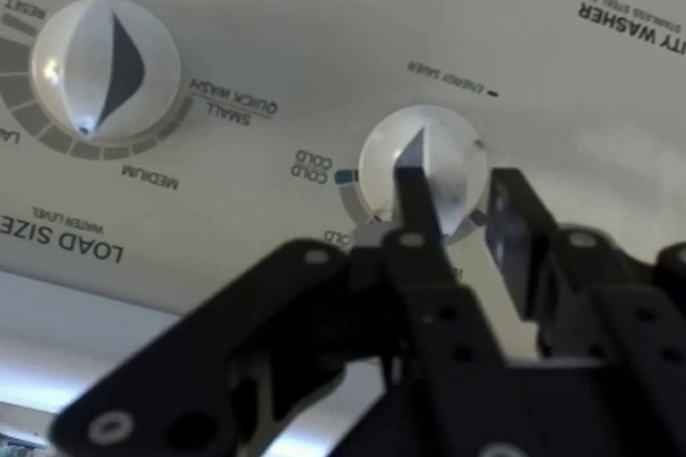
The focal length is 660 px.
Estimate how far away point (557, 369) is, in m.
0.10
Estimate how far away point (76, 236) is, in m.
0.19
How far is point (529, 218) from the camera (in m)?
0.14
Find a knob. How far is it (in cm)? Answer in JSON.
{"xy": [104, 52], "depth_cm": 16.4}
